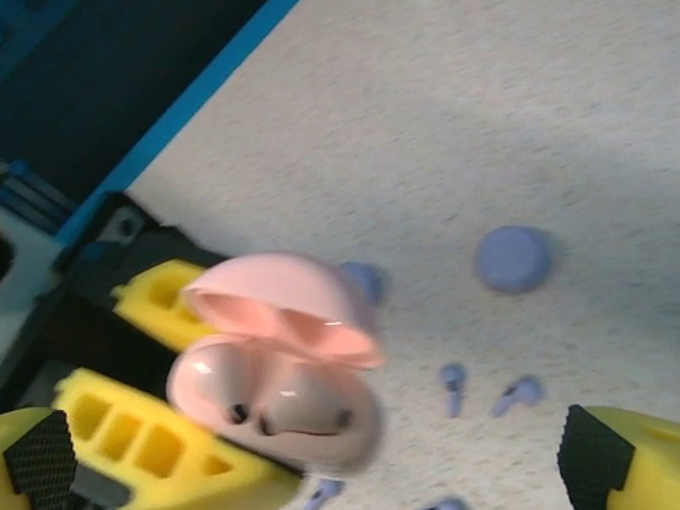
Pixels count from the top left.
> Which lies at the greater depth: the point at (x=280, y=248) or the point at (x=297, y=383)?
point at (x=280, y=248)
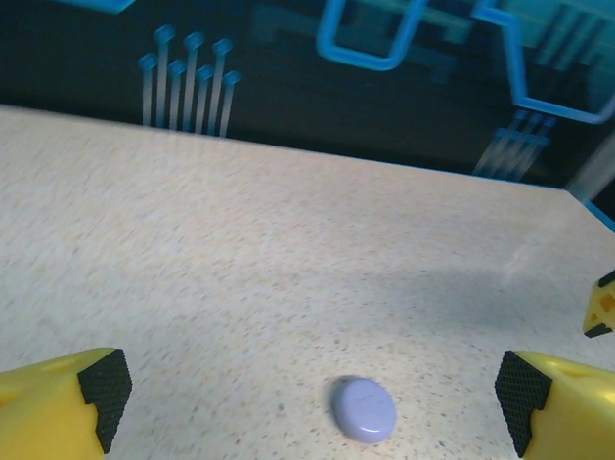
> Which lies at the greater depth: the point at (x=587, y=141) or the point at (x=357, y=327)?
point at (x=587, y=141)
